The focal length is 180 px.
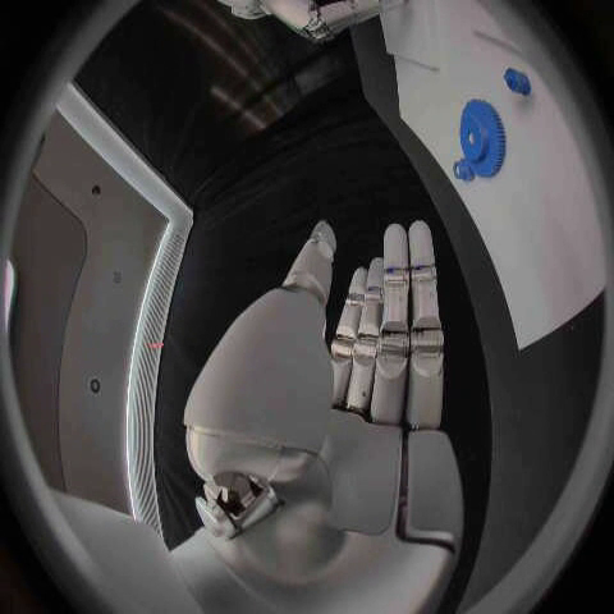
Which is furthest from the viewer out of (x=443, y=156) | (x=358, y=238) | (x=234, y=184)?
(x=234, y=184)

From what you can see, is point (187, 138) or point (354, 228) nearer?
point (354, 228)

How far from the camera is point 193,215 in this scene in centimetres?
168.1

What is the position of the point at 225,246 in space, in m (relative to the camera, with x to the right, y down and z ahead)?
(-0.610, -0.356, 1.152)

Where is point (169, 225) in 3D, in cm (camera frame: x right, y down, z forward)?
(-152.6, -71.1, 145.5)

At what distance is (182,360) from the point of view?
113.1 centimetres

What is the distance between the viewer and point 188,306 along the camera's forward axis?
48.59 inches

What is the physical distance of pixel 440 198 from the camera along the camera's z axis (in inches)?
8.25

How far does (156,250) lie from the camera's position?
53.55 inches

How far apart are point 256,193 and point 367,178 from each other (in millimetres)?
790

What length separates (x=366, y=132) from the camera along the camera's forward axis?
32.60 inches

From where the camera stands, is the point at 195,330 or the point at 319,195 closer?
the point at 319,195

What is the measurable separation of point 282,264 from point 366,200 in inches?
18.78

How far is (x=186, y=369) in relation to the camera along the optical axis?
3.550ft

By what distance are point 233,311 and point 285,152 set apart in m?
0.994

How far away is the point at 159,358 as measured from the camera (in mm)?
1299

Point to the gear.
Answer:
(481,140)

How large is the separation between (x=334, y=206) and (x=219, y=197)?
127.0cm
